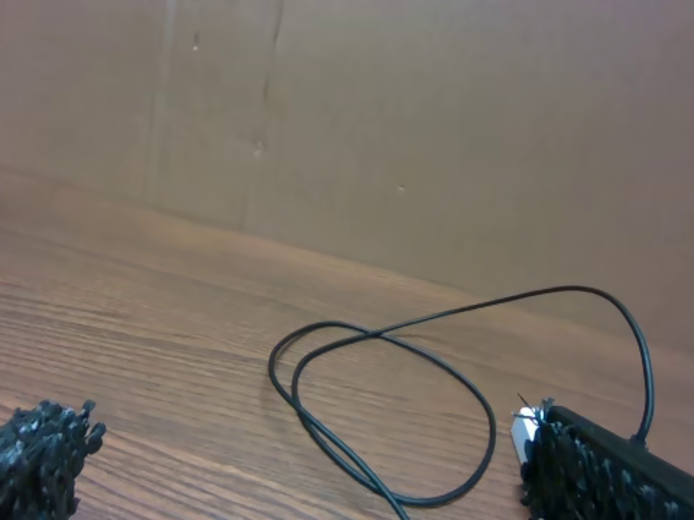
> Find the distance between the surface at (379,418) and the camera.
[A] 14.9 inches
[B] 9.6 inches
A
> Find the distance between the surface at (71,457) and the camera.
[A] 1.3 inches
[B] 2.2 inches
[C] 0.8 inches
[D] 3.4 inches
D
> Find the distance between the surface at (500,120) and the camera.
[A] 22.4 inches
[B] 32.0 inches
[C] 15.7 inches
A
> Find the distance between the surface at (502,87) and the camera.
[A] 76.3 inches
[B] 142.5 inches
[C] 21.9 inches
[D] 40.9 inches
C
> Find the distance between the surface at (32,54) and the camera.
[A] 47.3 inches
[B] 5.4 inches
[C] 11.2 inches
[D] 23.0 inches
D
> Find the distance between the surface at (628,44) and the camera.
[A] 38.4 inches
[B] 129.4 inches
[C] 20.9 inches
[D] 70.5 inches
C
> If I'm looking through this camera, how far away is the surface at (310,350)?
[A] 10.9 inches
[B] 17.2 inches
B
